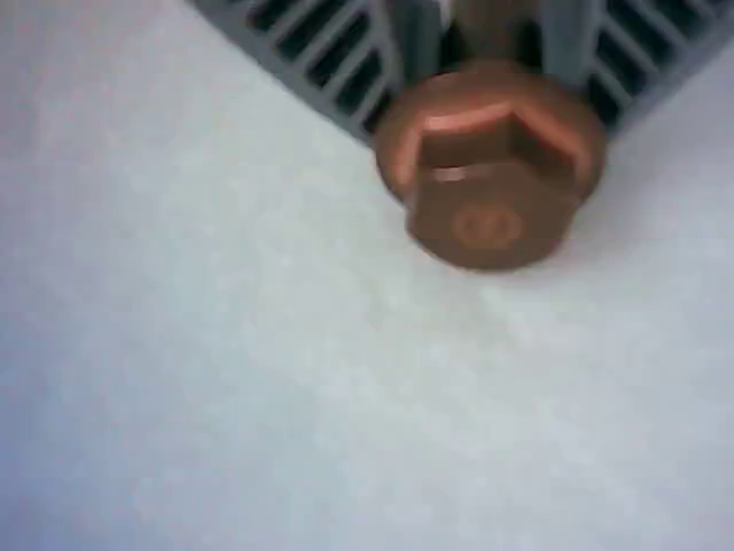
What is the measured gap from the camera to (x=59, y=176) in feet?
0.321

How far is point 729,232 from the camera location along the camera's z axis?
146mm

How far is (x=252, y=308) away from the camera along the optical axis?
0.121 meters

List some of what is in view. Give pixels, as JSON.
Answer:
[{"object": "copper bolt", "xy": [486, 172]}]

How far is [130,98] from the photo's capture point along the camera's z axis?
3.76 inches

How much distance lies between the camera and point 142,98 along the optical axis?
0.096 m

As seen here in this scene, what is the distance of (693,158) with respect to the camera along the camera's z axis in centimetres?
13.1

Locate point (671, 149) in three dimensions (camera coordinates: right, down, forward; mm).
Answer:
(77, -29, 128)

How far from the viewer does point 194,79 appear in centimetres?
9.6

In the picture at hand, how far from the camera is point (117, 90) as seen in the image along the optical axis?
9.5cm
